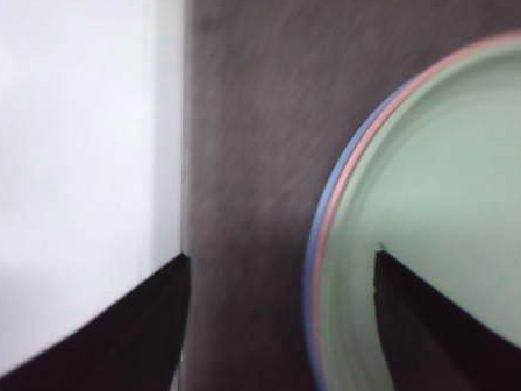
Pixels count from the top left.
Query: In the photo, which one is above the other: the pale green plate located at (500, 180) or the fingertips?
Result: the pale green plate located at (500, 180)
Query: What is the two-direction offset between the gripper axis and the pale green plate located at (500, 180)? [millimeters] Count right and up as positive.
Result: [+102, -33]
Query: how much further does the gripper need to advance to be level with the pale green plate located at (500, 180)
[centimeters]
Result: 12.0
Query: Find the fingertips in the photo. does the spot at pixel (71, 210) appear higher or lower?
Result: higher
